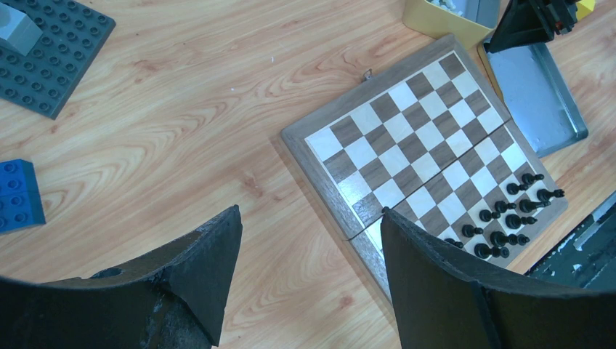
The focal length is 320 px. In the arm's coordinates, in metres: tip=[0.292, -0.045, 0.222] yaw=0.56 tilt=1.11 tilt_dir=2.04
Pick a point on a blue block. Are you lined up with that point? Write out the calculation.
Blue block: at (22, 214)
Going straight down, the gripper lands at: (275, 232)
Gap right in the image ≈ -0.235 m
Gap up in the image ≈ 0.009 m
Image right, in the arm's axes = (cos(yaw), sin(yaw)) = (cos(0.56), sin(0.56)) = (0.847, 0.531)
Image up, in the arm's axes = (-sin(yaw), cos(yaw)) = (-0.531, 0.847)
Move = gap right · image right + gap up · image up = -0.235 · (0.847, 0.531) + 0.009 · (-0.531, 0.847) = (-0.204, -0.117) m
Goal = tip + move = (0.292, -0.045) + (-0.204, -0.117) = (0.088, -0.162) m
Length of the move = √((-0.204)² + (-0.117)²) = 0.235 m
Lined up (within 0.02 m)? 0.235 ≥ 0.02, so no
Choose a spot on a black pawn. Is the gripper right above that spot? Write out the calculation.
Black pawn: at (514, 188)
Going straight down, the gripper lands at: (275, 232)
Gap right in the image ≈ 0.301 m
Gap up in the image ≈ 0.060 m
Image right, in the arm's axes = (cos(yaw), sin(yaw)) = (cos(0.56), sin(0.56)) = (0.847, 0.531)
Image up, in the arm's axes = (-sin(yaw), cos(yaw)) = (-0.531, 0.847)
Move = gap right · image right + gap up · image up = 0.301 · (0.847, 0.531) + 0.060 · (-0.531, 0.847) = (0.223, 0.211) m
Goal = tip + move = (0.292, -0.045) + (0.223, 0.211) = (0.515, 0.166) m
Length of the move = √(0.223² + 0.211²) = 0.307 m
Lined up (within 0.02 m)? 0.307 ≥ 0.02, so no
